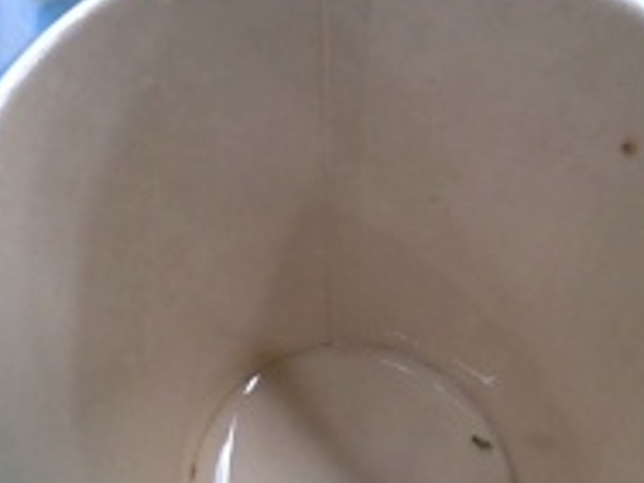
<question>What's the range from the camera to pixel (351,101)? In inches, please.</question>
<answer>4.8 inches</answer>
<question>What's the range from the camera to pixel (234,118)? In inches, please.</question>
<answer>4.6 inches</answer>
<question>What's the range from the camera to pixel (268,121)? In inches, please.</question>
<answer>4.7 inches</answer>
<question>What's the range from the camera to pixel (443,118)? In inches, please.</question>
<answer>4.7 inches</answer>
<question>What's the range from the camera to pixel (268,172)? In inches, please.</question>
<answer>5.1 inches</answer>
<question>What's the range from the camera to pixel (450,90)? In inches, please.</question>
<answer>4.5 inches</answer>
